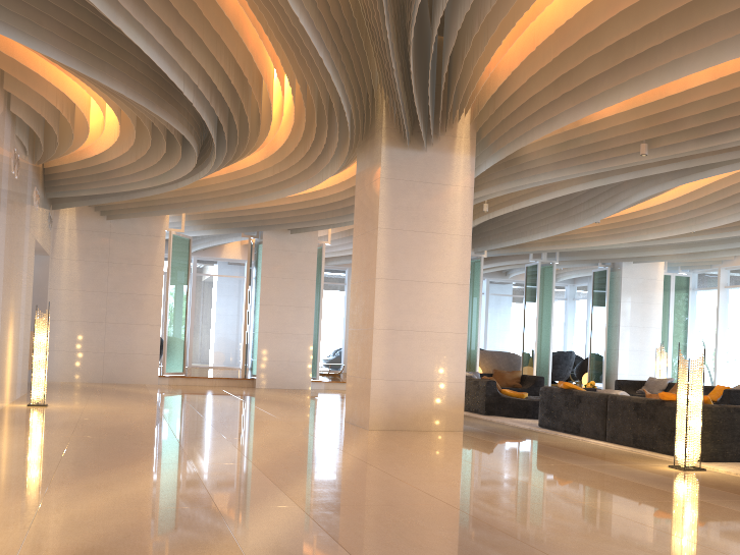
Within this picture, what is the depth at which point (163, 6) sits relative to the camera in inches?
309

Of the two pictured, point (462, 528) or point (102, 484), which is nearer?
point (462, 528)

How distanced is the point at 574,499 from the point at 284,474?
2242 mm

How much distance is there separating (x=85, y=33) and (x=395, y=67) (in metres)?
2.87

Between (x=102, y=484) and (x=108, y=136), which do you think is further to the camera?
(x=108, y=136)

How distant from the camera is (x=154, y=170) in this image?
48.5 ft

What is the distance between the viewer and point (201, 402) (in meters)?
14.8

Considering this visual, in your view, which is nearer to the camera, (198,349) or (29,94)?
(29,94)

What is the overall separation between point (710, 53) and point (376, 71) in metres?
4.24

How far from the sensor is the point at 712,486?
718 centimetres

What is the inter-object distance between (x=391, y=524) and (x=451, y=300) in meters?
6.49

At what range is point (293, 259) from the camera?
2069cm

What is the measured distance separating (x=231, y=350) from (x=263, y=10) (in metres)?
20.6

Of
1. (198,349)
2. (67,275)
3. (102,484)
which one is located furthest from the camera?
(198,349)

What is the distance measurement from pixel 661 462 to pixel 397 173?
482 cm

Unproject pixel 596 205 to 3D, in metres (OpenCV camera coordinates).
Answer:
(4.02, -1.28, 15.92)

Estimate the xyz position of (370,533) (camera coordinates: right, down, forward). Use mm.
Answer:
(2, 1395, 4866)

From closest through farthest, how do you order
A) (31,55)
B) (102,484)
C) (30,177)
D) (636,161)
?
(102,484) → (31,55) → (636,161) → (30,177)

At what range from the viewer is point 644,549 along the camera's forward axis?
4667 millimetres

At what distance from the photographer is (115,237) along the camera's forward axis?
20.0 metres

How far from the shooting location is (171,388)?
61.3 ft

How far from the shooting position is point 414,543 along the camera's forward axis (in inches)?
183

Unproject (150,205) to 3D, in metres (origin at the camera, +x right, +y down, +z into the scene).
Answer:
(-4.38, -1.43, 18.58)
